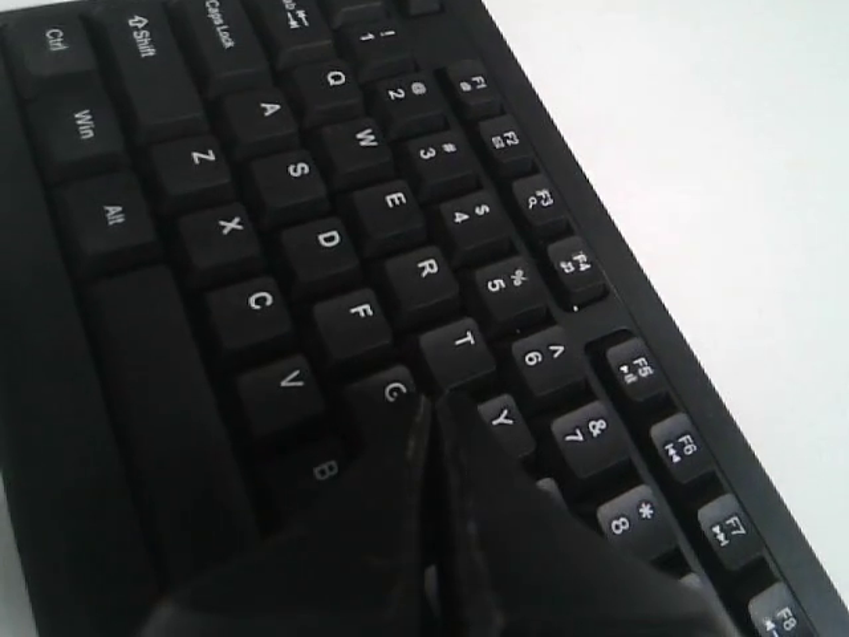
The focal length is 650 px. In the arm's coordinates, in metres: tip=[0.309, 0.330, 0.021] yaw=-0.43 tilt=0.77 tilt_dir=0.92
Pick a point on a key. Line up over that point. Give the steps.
Key: at (149, 69)
Where the gripper would land: (418, 482)
Gap right in the image ≈ -0.065 m
Gap up in the image ≈ 0.092 m
Image right, in the arm's axes = (cos(yaw), sin(yaw)) = (cos(-0.43), sin(-0.43)) = (0.909, -0.417)
Image up, in the arm's axes = (-sin(yaw), cos(yaw)) = (0.417, 0.909)
Move = gap right · image right + gap up · image up = -0.065 · (0.909, -0.417) + 0.092 · (0.417, 0.909) = (-0.021, 0.111) m
New position = tip + move = (0.309, 0.330) + (-0.021, 0.111) = (0.288, 0.441) m
Distance to move = √((-0.021)² + 0.111²) = 0.113 m
Lined up before the move (within 0.02 m)? 0.113 ≥ 0.02, so no
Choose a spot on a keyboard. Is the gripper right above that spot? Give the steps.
Keyboard: at (287, 215)
Where the gripper would land: (418, 482)
Gap right in the image ≈ -0.031 m
Gap up in the image ≈ 0.057 m
Image right, in the arm's axes = (cos(yaw), sin(yaw)) = (cos(-0.43), sin(-0.43)) = (0.909, -0.417)
Image up, in the arm's axes = (-sin(yaw), cos(yaw)) = (0.417, 0.909)
Move = gap right · image right + gap up · image up = -0.031 · (0.909, -0.417) + 0.057 · (0.417, 0.909) = (-0.004, 0.065) m
New position = tip + move = (0.309, 0.330) + (-0.004, 0.065) = (0.305, 0.395) m
Distance to move = √((-0.004)² + 0.065²) = 0.065 m
Lined up (within 0.02 m)? 0.065 ≥ 0.02, so no
